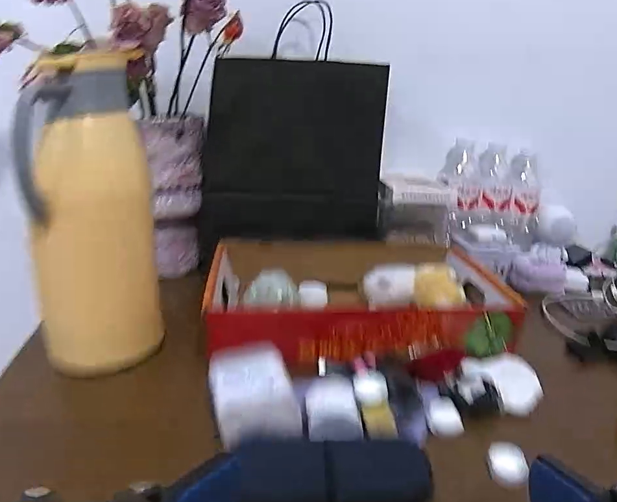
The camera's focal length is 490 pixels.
Between the surface at 194,347 and the surface at 359,264, which is at greater depth?
The surface at 359,264
Out of the surface at 167,250 and the surface at 255,449, which one is the farther away?
The surface at 167,250
what's the real distance the surface at 167,250 to the surface at 419,338
I need it in inches.
16.5 inches
Quick one: depth of the surface at 419,338? I need it in inches.
17.9 inches
Who is nearer to the camera, the surface at 126,180 or the surface at 307,99?
The surface at 126,180
Please determine how far apart the surface at 126,180 and the surface at 194,347 are. I need it in inches.
7.6 inches
